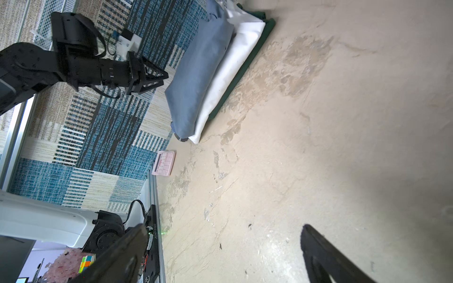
| end-effector offset to the dark green cloth near column 269, row 26 | Right 8.7 centimetres, then up 13.0 centimetres, then forward 28.0 centimetres. |
| end effector approach offset of the white cloth near column 249, row 26 | 25.5 centimetres. |
| gripper-frame in-plane gripper move to the white cloth near column 249, row 26 | Right 4.6 centimetres, then up 12.7 centimetres. |
